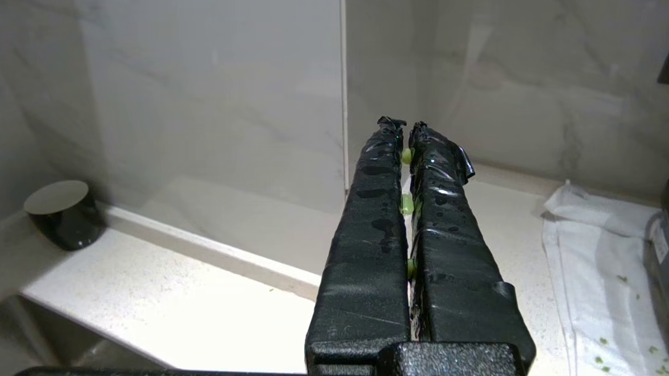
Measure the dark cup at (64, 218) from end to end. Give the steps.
Actual size ≈ 11.6 cm
Endpoints: (50, 184), (78, 249)
Size in the image = √((78 - 50)² + (249 - 184)²) = 71 px
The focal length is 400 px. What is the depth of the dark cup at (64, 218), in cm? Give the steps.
Depth = focal length · actual size / size in the image = 400 · 11.6 / 71 = 65.4 cm
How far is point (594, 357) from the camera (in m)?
0.532
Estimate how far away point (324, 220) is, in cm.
52.5
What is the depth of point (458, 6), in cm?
72.6
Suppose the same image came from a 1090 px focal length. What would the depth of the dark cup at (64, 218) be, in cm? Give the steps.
Depth = focal length · actual size / size in the image = 1090 · 11.6 / 71 = 178.1 cm
